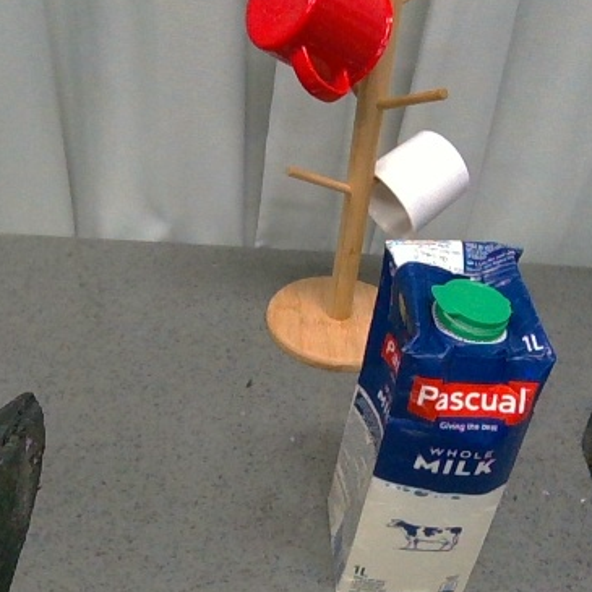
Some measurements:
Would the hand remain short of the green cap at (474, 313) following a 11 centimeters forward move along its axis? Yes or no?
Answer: yes
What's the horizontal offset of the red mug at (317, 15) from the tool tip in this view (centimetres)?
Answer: 3.2 centimeters to the right
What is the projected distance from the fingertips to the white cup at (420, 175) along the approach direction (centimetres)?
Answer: 41.1 centimeters
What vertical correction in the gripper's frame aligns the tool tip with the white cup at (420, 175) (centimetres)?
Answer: 10.3 centimeters down
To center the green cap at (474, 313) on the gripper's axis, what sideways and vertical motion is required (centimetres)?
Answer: 8.5 centimeters to the right, 7.4 centimeters down
